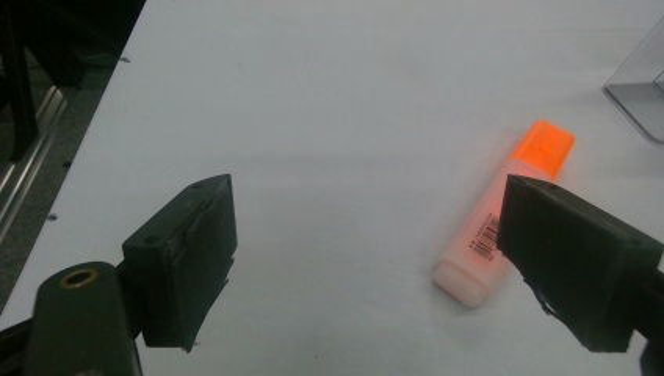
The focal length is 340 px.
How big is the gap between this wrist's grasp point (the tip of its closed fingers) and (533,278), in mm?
52

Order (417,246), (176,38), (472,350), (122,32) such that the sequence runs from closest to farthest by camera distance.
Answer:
(472,350) → (417,246) → (176,38) → (122,32)

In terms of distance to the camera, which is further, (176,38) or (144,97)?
(176,38)

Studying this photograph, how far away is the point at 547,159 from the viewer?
0.177m

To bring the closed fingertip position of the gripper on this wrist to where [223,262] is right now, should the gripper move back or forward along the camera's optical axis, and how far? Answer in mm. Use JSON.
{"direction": "back", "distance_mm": 22}

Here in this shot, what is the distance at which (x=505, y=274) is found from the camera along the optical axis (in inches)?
6.11

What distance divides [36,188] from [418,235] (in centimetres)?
105.7

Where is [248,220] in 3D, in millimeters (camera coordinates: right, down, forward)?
(-40, 16, 164)

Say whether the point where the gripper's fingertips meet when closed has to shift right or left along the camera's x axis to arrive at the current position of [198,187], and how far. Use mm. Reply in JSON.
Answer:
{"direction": "left", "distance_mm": 46}

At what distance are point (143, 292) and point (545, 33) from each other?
342mm

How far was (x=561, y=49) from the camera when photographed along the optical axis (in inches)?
10.64

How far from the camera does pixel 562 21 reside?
0.976ft

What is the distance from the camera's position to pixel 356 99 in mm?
219

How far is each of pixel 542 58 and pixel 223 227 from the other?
11.03 inches

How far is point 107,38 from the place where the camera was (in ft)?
3.576

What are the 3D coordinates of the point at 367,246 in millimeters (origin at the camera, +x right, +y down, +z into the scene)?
(17, 28, 159)

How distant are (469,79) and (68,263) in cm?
25.6

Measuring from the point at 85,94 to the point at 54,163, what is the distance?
0.939ft

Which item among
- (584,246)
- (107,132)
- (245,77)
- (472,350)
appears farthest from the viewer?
(245,77)

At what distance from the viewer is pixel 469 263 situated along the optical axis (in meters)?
0.141

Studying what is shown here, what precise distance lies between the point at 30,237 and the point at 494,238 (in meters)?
1.003

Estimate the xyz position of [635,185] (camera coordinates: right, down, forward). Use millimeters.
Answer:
(172, -1, 190)

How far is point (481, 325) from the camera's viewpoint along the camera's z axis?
14.1 centimetres

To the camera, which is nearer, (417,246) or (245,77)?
(417,246)

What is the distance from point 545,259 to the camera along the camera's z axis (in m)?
0.083

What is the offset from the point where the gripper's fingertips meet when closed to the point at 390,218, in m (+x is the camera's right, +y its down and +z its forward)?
(0.019, 0.009, 0.056)

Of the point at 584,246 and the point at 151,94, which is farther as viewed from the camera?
the point at 151,94
